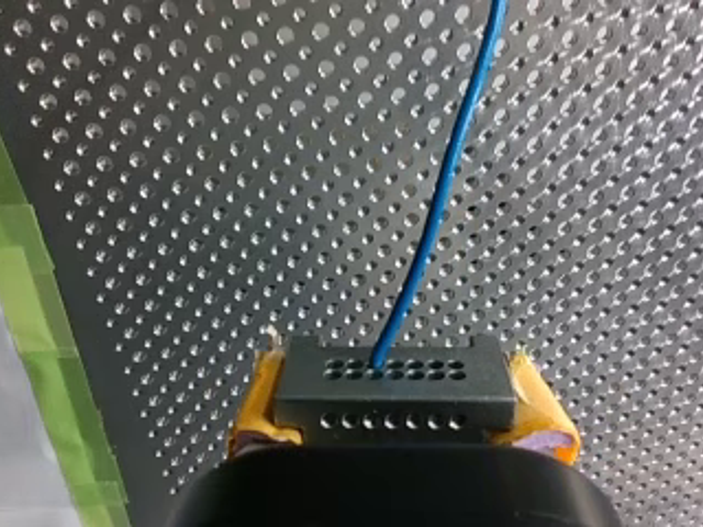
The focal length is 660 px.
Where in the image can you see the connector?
(396, 385)

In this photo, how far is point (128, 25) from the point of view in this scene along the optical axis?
0.373m

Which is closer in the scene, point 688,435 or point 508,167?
point 508,167

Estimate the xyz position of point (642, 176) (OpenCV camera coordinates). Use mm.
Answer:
(187, -56, 420)

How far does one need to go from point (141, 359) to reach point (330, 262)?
0.510ft

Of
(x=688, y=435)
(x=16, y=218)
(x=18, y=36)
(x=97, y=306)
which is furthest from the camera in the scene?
(x=688, y=435)

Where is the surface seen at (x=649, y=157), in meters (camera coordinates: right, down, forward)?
(0.187, -0.067, 0.410)

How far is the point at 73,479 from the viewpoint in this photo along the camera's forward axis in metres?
0.529

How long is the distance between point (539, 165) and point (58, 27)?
28.7 centimetres

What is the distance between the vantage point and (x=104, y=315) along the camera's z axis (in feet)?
1.502

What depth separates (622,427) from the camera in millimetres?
512

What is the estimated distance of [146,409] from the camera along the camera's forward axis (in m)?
0.496

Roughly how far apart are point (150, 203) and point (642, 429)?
0.406 metres

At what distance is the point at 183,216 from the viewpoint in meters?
0.428

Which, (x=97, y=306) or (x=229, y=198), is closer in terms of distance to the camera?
(x=229, y=198)

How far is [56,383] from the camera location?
0.484 meters

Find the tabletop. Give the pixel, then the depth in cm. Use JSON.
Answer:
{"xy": [666, 198], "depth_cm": 42.3}

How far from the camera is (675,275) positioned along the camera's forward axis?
0.449 meters

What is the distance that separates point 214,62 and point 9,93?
0.385 feet
